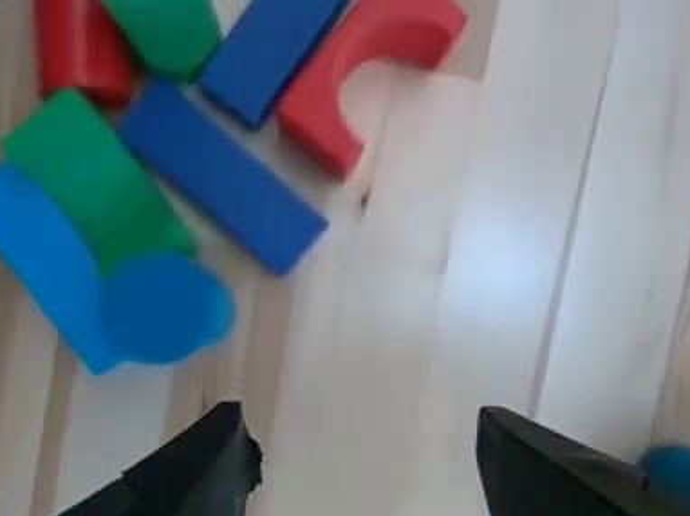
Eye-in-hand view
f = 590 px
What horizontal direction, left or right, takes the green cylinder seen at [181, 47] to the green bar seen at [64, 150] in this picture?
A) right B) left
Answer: B) left
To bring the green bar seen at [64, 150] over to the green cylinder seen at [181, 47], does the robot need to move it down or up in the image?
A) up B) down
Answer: A) up
